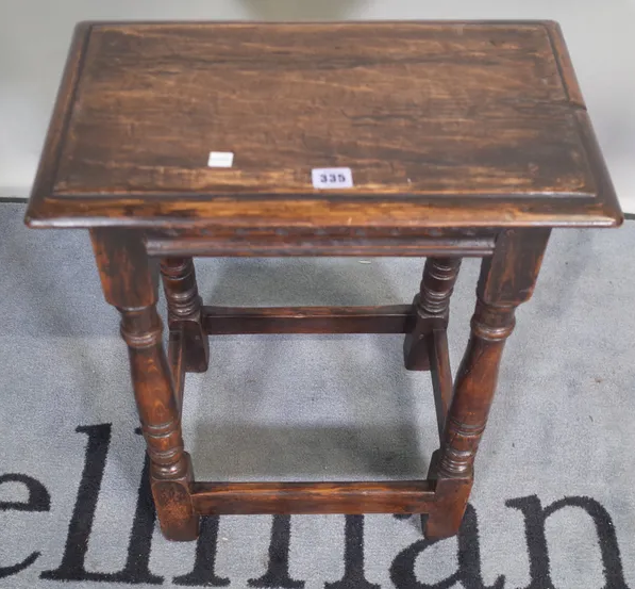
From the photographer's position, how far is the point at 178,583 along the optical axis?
1.06m

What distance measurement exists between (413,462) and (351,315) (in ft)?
0.75

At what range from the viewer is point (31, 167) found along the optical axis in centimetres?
159

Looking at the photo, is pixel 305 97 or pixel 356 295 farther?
pixel 356 295

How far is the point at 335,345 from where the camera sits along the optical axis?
52.7 inches

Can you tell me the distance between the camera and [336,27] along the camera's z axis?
3.02ft

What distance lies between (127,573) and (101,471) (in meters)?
0.16

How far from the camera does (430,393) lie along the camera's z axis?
1270 mm

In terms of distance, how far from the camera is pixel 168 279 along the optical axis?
1.16 metres

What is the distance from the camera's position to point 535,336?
1.35 m

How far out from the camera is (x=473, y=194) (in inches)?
28.6

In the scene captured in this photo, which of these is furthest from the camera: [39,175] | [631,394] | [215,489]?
[631,394]

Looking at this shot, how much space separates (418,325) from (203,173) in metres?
0.57

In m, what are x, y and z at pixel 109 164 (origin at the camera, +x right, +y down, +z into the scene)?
(-0.18, -0.11, 0.75)

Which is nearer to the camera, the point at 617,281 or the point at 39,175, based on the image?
the point at 39,175

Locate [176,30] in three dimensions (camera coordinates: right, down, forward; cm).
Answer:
(-15, -28, 91)

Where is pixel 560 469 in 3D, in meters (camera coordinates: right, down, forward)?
(0.34, 0.24, 1.18)

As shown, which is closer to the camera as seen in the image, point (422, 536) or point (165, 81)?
point (165, 81)

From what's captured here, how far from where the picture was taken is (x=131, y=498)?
45.0 inches

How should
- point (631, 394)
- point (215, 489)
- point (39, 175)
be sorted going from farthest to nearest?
point (631, 394), point (215, 489), point (39, 175)

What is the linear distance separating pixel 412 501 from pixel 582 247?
2.18ft

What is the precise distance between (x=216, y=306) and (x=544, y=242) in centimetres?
66

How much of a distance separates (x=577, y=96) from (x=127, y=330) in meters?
0.50
